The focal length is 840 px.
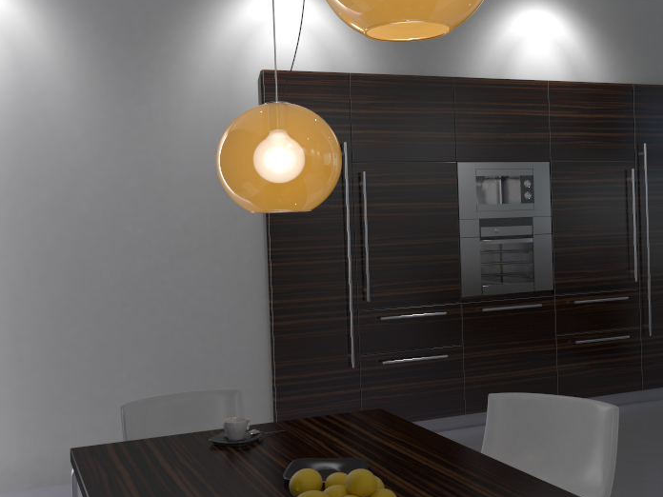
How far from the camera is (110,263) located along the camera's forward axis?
5.14m

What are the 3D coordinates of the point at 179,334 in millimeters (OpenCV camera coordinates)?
(-950, 539, 5303)

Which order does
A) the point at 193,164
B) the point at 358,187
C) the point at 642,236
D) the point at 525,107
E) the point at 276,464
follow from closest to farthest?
1. the point at 276,464
2. the point at 193,164
3. the point at 358,187
4. the point at 525,107
5. the point at 642,236

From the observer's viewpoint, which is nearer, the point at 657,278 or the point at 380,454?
the point at 380,454

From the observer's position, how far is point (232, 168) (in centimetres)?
228

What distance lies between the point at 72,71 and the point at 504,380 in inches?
142

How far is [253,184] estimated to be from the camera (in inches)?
89.2

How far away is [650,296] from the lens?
258 inches

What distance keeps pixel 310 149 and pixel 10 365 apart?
337 centimetres

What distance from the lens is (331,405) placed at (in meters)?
5.62

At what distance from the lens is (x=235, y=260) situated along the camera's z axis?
17.8ft

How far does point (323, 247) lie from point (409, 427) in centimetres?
278

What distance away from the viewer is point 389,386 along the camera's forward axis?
578 centimetres

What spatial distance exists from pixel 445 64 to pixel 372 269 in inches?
61.8

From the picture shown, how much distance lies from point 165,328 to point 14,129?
1478mm

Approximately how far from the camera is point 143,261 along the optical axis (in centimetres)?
522

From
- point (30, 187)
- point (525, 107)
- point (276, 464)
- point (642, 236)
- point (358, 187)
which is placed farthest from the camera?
point (642, 236)

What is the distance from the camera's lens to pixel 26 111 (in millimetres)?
4953

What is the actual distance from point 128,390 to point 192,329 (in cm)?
53

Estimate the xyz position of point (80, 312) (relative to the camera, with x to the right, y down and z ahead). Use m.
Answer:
(-1.50, 0.38, 5.08)

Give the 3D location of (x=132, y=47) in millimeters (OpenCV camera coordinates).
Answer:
(-1215, -1233, 5175)

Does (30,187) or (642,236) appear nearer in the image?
(30,187)

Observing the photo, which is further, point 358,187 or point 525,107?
point 525,107
